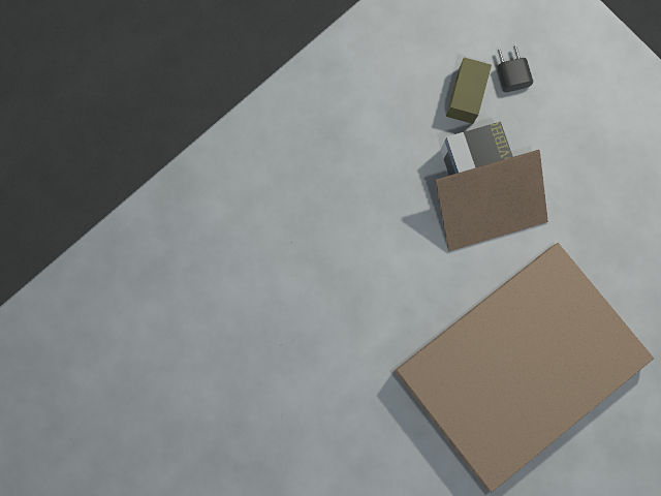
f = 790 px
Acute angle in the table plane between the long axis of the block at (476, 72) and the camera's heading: 13 degrees
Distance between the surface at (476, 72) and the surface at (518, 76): 2 in
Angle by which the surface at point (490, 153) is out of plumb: 90 degrees
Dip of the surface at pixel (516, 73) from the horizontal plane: 0 degrees
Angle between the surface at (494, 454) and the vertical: 90 degrees
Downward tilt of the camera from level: 81 degrees
